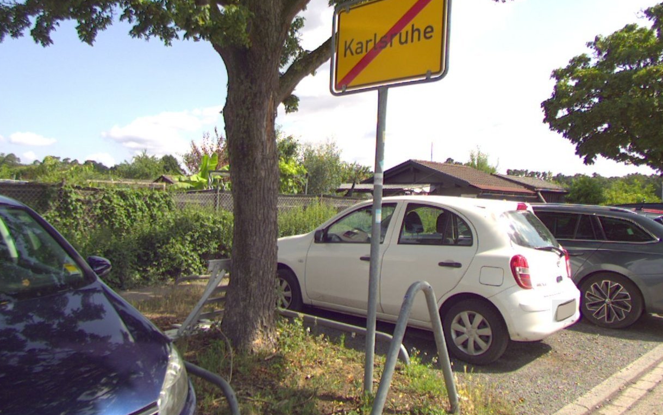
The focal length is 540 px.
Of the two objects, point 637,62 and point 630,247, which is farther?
point 637,62

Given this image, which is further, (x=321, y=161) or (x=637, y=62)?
(x=321, y=161)

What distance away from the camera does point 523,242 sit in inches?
207

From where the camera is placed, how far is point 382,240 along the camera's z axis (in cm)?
594

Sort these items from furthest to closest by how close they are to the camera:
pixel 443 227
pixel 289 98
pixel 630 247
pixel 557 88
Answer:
pixel 557 88 > pixel 630 247 > pixel 443 227 > pixel 289 98

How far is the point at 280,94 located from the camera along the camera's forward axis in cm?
495

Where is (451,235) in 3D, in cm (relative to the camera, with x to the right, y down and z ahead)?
(138, 31, 655)

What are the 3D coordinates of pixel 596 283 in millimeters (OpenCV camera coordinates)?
(3269, 910, 7214)

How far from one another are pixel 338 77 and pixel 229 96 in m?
1.01

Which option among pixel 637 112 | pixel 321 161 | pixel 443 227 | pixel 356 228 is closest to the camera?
pixel 443 227

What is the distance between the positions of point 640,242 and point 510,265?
107 inches

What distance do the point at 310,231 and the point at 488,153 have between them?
6121cm

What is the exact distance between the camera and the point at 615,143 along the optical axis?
1631 cm

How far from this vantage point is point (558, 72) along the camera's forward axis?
1687 centimetres

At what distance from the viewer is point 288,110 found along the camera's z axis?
532 cm

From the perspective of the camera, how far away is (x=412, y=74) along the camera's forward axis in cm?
374

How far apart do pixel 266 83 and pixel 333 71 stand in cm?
64

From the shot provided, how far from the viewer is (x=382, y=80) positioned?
12.7ft

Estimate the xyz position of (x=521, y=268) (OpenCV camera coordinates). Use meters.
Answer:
(1.68, 0.53, 5.10)

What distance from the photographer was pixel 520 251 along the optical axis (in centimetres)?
514

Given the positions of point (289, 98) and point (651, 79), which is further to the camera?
point (651, 79)

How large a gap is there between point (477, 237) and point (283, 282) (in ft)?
8.06

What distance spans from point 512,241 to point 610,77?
11.2 meters
